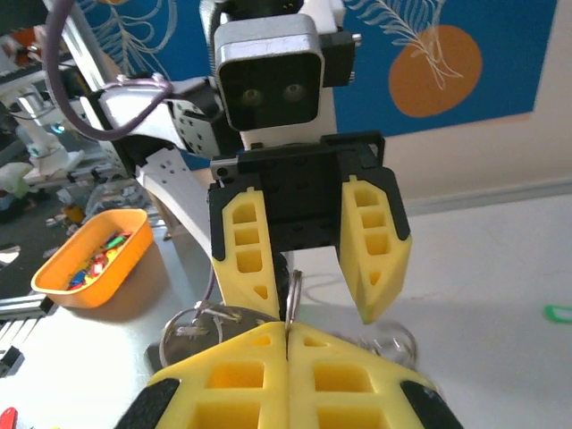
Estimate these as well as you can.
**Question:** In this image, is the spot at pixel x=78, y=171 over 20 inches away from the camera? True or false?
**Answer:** true

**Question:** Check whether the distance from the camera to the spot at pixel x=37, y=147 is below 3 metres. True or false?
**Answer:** true

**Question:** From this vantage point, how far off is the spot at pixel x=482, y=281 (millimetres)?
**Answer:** Looks like 550 millimetres.

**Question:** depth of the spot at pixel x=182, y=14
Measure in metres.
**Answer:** It's roughly 0.585 metres from the lens.

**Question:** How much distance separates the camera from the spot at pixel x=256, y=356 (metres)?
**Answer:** 0.072 metres from the camera.

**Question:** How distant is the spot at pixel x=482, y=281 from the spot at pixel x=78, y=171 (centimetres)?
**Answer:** That's roughly 121.8 centimetres.

